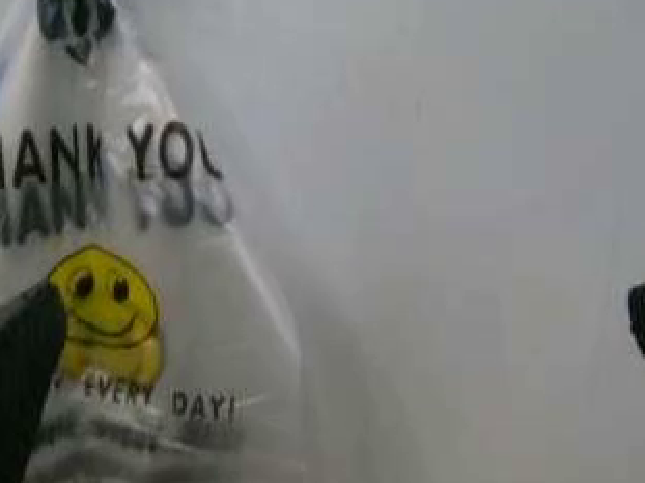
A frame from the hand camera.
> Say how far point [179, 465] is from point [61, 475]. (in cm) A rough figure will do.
10 centimetres
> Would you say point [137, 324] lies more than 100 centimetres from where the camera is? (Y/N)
N
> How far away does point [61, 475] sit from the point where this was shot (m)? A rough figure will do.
0.52 metres
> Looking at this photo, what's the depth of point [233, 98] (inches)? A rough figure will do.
19 inches
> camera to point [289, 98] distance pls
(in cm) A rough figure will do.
49 centimetres
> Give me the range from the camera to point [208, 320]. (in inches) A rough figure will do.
19 inches
